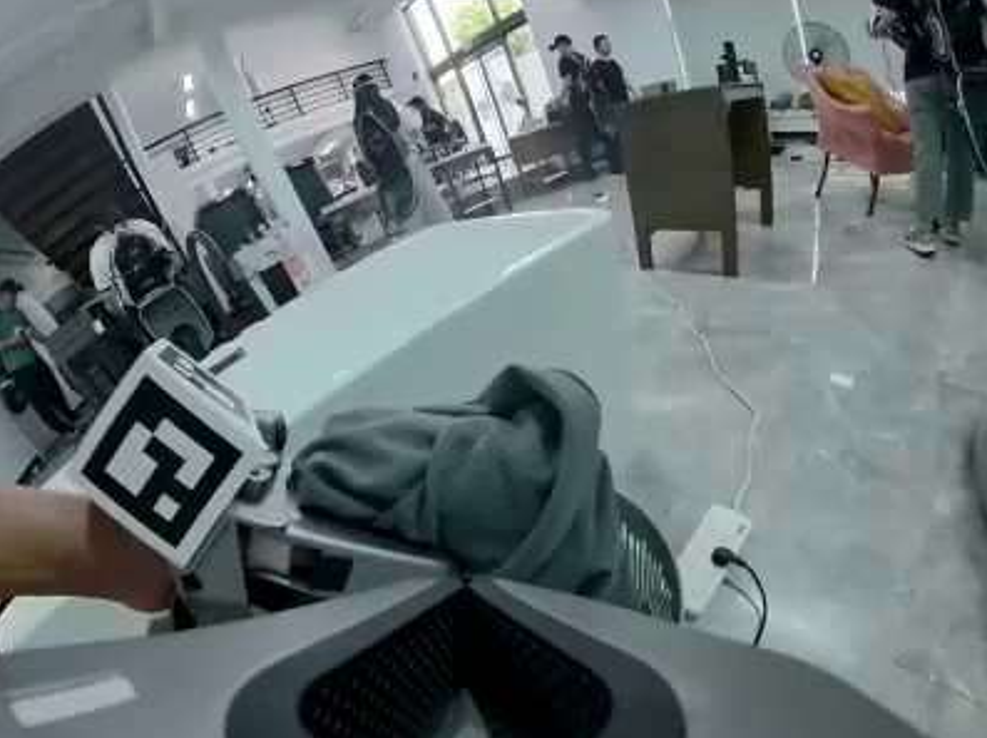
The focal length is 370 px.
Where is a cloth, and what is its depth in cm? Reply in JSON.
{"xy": [503, 483], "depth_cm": 18.2}
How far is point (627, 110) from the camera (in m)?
1.198
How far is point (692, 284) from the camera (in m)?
1.383
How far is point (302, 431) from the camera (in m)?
0.387
